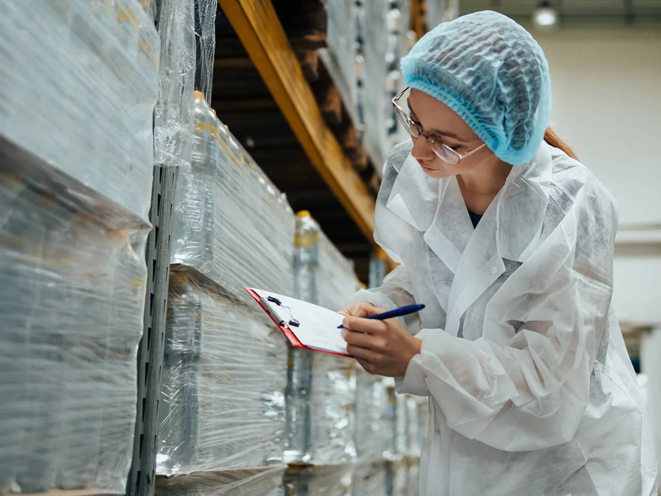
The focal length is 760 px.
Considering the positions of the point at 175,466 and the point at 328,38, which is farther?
the point at 328,38

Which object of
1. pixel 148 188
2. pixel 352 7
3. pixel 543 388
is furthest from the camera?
pixel 352 7

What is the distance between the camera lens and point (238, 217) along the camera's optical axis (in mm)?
2122

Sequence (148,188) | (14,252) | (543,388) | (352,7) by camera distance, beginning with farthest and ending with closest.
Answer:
(352,7) > (543,388) > (148,188) > (14,252)

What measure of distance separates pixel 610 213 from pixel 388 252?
23.1 inches

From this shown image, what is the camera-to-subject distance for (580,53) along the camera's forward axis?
12480mm

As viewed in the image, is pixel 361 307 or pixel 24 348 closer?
pixel 24 348

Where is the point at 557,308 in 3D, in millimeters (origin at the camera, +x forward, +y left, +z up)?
(1591, -467, -126)

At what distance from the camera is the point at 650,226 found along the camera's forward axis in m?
11.8

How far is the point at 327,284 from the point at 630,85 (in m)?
10.4

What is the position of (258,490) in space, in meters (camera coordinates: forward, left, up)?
(2.18, 0.21, -0.70)

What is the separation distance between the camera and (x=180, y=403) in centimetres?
178

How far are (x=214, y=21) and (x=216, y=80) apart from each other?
1193 millimetres

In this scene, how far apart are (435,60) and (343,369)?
2.32 metres

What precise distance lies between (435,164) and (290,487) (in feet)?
4.35

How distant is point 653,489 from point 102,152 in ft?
4.72

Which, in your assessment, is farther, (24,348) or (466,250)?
(466,250)

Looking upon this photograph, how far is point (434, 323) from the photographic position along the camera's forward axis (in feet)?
6.26

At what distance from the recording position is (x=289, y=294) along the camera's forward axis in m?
2.84

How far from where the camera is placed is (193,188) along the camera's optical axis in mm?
1862

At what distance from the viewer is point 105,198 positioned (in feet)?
3.82

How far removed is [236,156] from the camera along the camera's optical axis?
2.13 m

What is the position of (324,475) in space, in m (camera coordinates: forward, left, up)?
(3.14, 0.02, -0.94)
